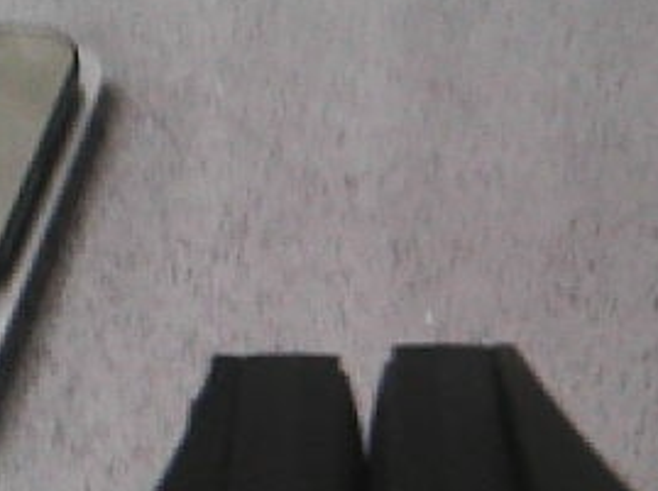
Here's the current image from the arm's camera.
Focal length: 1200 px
Estimate how far from the lens the point at 165,272 is. approx. 448 mm
Tell me the distance from the camera to the point at 128,357. approx. 421 mm
How far does the point at 544,321 sit from the point at 165,272? approx. 139 mm
the point at 262,1 further from lens than the point at 544,321
Return a boolean. true
Which sits further from the lens, the point at 77,328 or the point at 209,147? the point at 209,147
For this image, determine the depth of the point at 441,184. approx. 484 mm
What is the distance between the point at 77,328 and the point at 128,357, measured point to point? approx. 23 mm
